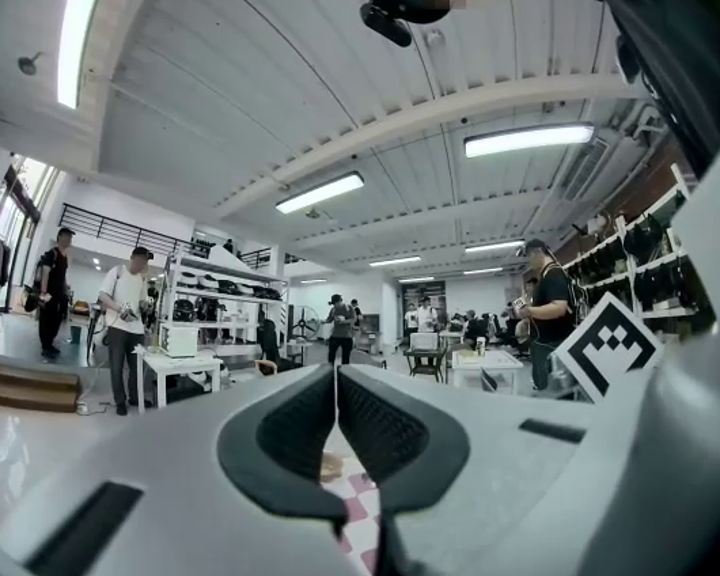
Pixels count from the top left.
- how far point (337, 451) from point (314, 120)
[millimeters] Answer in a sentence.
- Measured point to point, point (337, 451) and point (314, 120) are 2965 mm apart.
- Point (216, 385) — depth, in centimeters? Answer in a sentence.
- The z-distance from the camera to point (216, 385) is 148.3 cm.
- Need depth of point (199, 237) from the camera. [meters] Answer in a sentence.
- Relative to the camera, point (199, 237) sits at a depth of 6.988 m.
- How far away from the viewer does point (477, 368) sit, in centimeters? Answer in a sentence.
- The camera is separated from point (477, 368) by 157.5 cm.
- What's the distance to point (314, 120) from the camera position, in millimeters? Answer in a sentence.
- The depth of point (314, 120) is 1430 mm.
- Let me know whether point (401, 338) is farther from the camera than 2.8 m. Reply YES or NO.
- YES
